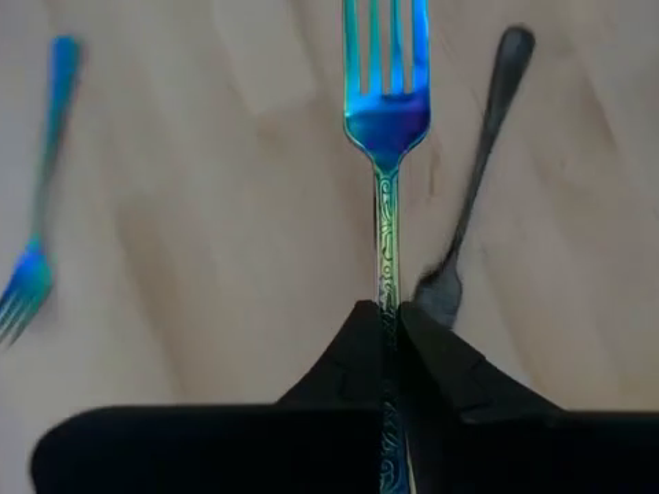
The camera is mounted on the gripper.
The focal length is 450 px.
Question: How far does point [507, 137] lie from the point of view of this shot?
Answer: 9.7 inches

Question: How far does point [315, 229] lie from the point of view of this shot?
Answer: 10.0 inches

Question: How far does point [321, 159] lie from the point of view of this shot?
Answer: 10.0 inches

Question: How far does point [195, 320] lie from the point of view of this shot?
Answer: 10.1 inches

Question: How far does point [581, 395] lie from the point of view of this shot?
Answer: 9.2 inches

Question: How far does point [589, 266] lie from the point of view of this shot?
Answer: 9.4 inches

